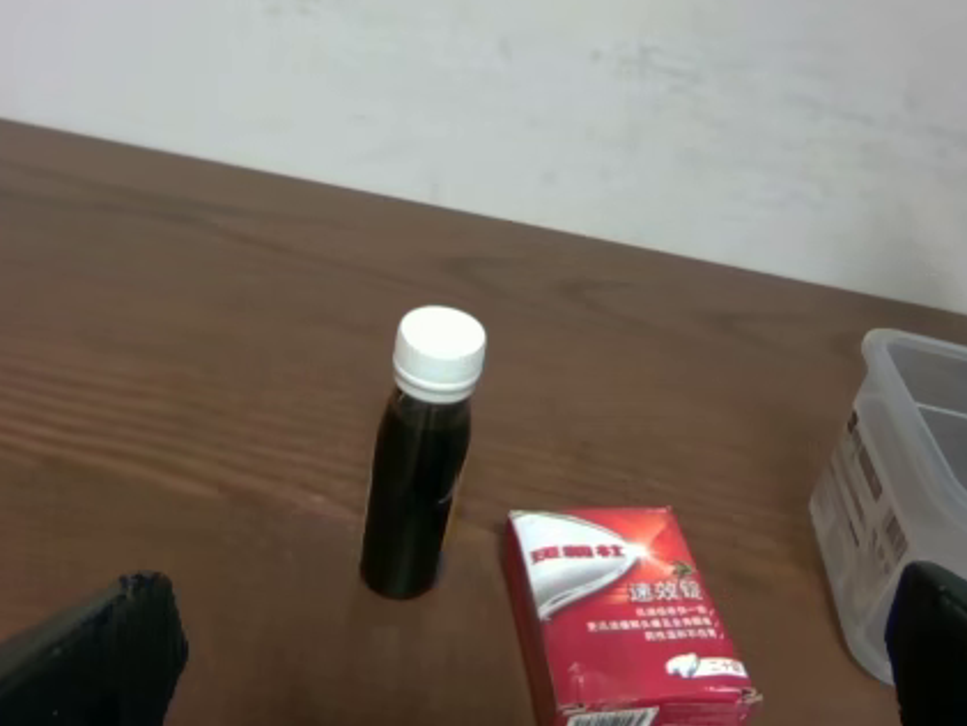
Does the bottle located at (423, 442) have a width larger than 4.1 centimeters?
no
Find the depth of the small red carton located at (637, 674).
24.4 centimeters
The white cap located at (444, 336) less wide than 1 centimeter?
no
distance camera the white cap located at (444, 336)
23.9 centimeters
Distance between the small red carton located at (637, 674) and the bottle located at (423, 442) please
10.4 centimeters
